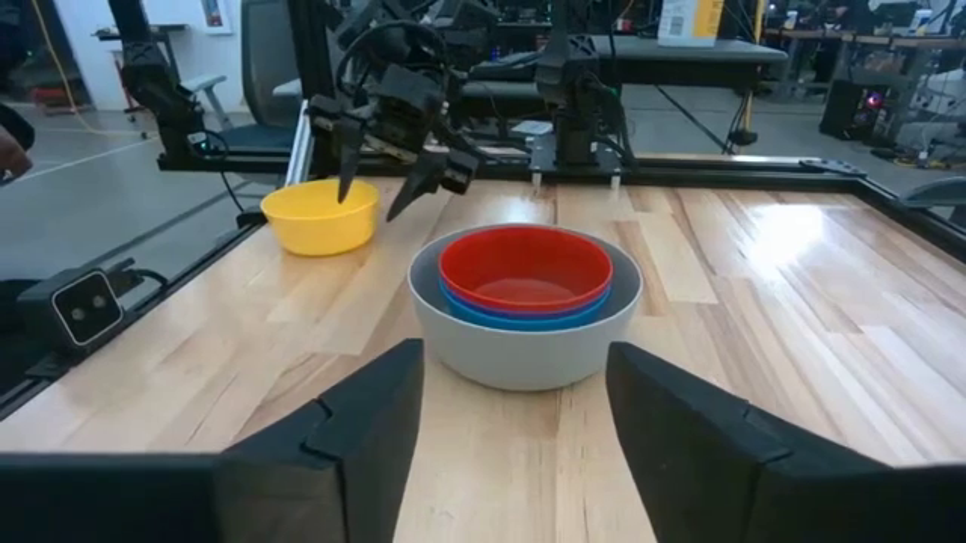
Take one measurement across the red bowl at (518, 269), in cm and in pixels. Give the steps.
Real size: about 11.7 cm
Edges: (439, 263), (611, 274)
Apparent size = sqrt((611 - 439)^2 + (274 - 263)^2) = 172 px
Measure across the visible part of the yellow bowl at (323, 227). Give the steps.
Real size: about 10.1 cm
Edges: (272, 226), (376, 208)
Apparent size = sqrt((376 - 272)^2 + (226 - 208)^2) = 106 px
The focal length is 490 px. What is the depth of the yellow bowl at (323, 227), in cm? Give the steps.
Distance = focal length * real size / apparent size = 490 * 10.1 / 106 = 46.7 cm
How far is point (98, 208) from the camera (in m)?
2.88
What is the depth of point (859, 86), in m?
3.67
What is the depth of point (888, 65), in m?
3.51
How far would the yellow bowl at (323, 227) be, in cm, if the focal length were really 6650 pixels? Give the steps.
Distance = focal length * real size / apparent size = 6650 * 10.1 / 106 = 633.6 cm
